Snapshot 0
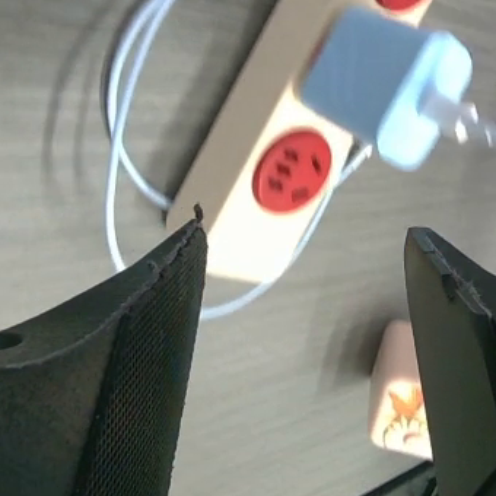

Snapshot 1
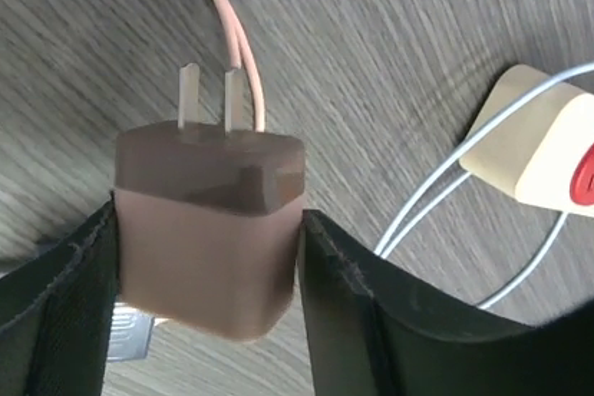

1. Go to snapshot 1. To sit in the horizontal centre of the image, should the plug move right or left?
right
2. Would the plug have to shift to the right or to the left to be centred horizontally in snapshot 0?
left
